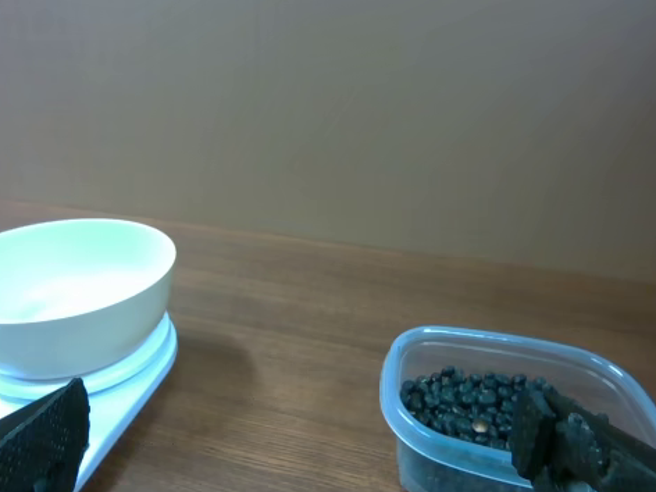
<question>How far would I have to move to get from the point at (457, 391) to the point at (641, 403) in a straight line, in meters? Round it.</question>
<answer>Around 0.11 meters</answer>
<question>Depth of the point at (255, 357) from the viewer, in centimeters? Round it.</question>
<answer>Around 40 centimeters</answer>
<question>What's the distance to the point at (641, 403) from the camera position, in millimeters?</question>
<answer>Around 279 millimeters</answer>
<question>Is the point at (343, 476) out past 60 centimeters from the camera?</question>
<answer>No</answer>
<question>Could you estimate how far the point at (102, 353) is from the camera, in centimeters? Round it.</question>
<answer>Around 30 centimeters</answer>
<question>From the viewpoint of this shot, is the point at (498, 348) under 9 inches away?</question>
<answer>No</answer>
